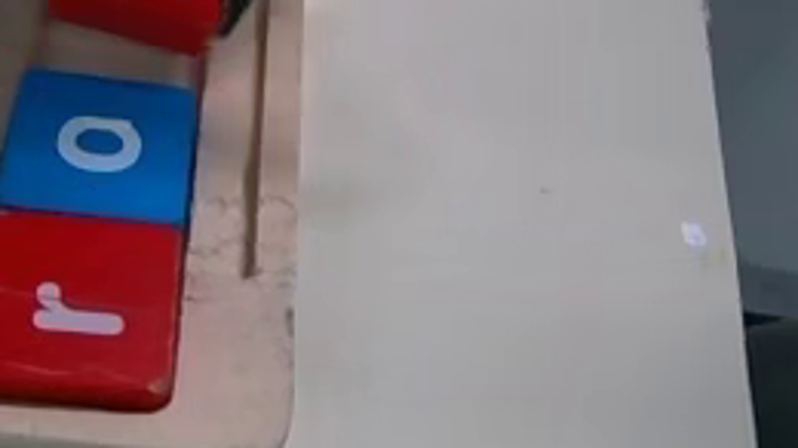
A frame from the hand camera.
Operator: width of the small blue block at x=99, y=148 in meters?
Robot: around 0.032 m
